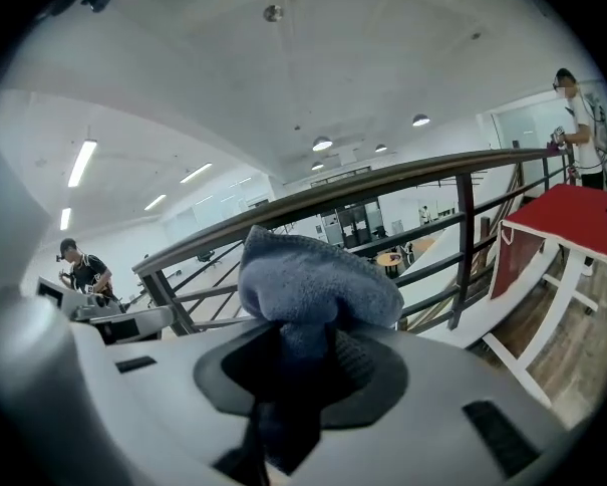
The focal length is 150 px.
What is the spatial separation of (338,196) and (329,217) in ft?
25.93

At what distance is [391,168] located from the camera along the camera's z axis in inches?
17.44

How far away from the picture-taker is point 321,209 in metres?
0.47

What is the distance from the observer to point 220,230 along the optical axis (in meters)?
0.47

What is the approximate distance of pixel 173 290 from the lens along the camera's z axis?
601 mm

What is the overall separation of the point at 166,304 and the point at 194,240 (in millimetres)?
480

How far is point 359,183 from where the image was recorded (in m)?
0.42

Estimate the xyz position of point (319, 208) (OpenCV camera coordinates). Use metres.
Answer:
(0.050, -0.108, 0.462)

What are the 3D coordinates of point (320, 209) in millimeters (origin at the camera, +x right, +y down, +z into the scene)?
(54, -105, 466)

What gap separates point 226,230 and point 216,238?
0.05 meters

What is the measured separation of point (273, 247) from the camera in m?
0.11

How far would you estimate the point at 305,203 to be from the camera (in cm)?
44.7

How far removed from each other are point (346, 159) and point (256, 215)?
648.0 cm

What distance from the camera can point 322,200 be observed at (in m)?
0.45

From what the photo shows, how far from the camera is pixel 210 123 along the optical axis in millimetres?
1376

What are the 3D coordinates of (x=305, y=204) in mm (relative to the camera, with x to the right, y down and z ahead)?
(6, -117, 449)
